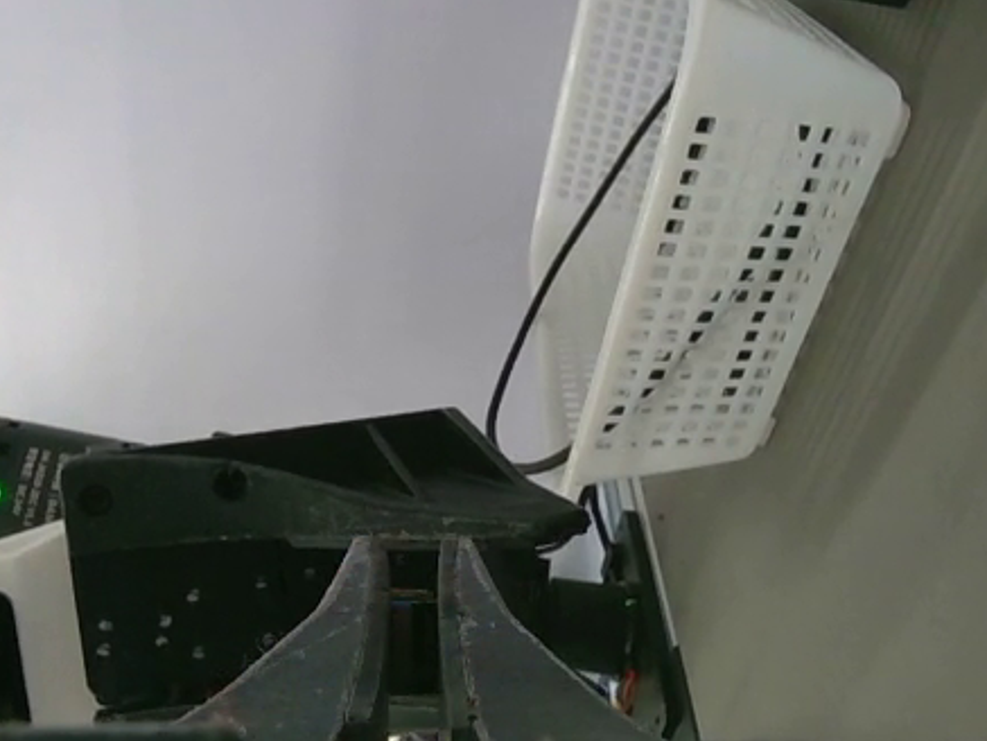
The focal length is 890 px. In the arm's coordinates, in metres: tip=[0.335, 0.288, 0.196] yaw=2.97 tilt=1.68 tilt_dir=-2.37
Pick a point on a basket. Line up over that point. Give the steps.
Basket: at (683, 301)
Where the gripper would land: right of the image
Gap right in the image: about 0.041 m (measured parallel to the ground, though from here the point appears left of the landing spot)
Gap up in the image: about 0.243 m
Image right, in the arm's axes = (cos(yaw), sin(yaw)) = (cos(2.97), sin(2.97)) = (-0.985, 0.171)
Image up, in the arm's axes = (-sin(yaw), cos(yaw)) = (-0.171, -0.985)
Move = gap right * image right + gap up * image up = 0.041 * (-0.985, 0.171) + 0.243 * (-0.171, -0.985) = (-0.082, -0.232) m
New position = tip + move = (0.335, 0.288) + (-0.082, -0.232) = (0.253, 0.056) m
Length of the move = sqrt((-0.082)^2 + (-0.232)^2) = 0.246 m
Lined up before the move (within 0.02 m)? 0.246 >= 0.02, so no
